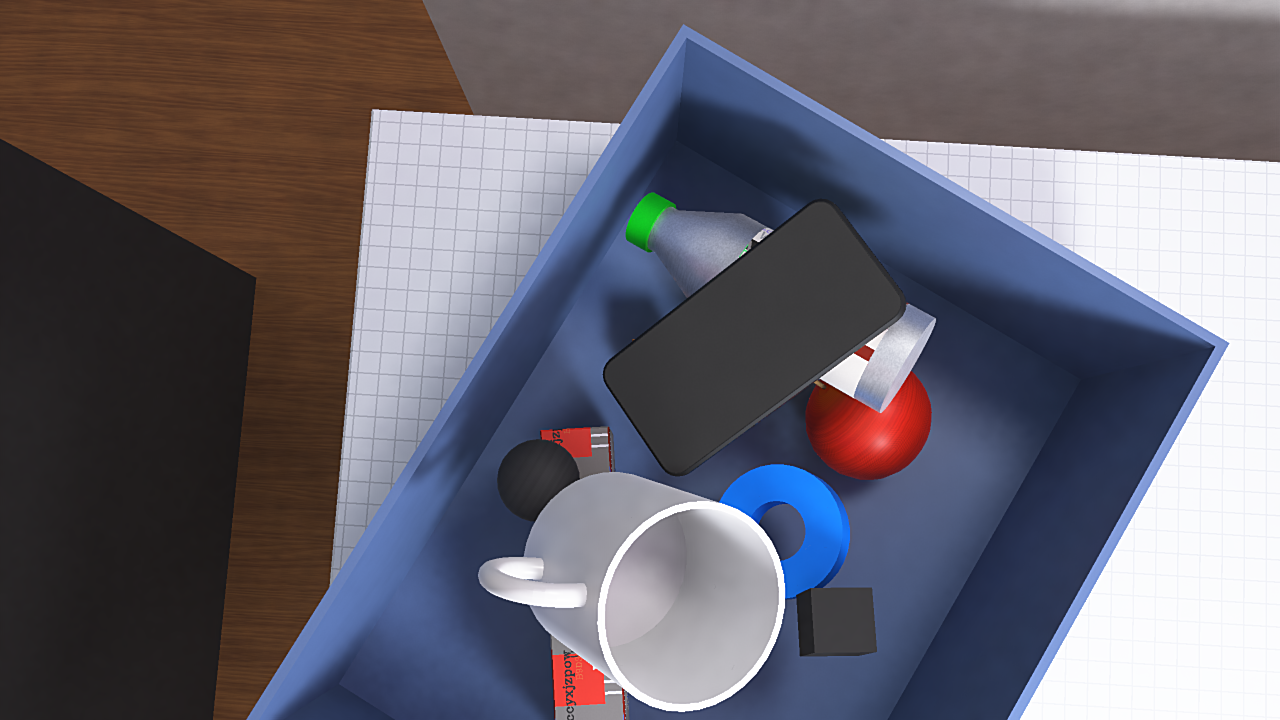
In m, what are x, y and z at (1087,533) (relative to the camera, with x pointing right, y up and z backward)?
(0.217, -0.084, -0.559)

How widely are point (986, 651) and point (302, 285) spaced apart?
3.634ft

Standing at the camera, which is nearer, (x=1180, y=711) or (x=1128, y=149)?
(x=1180, y=711)

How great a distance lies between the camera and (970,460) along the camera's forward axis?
0.70 meters

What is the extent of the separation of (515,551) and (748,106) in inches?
11.69

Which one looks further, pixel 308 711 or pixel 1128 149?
pixel 1128 149

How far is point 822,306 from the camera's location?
56.1cm

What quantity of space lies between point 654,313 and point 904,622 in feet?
0.79

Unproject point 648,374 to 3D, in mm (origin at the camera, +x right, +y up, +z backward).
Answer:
(4, -7, -591)

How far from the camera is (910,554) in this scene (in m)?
0.70

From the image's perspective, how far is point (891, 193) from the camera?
597mm

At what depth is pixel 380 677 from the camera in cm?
68.9

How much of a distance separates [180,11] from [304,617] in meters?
0.81

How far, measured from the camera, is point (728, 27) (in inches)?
36.41

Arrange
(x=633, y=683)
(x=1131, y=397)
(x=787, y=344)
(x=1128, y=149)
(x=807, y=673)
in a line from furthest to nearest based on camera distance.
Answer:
(x=1128, y=149) > (x=807, y=673) > (x=1131, y=397) > (x=787, y=344) > (x=633, y=683)

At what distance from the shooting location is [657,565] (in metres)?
0.59

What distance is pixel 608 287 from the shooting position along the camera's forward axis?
0.71 meters
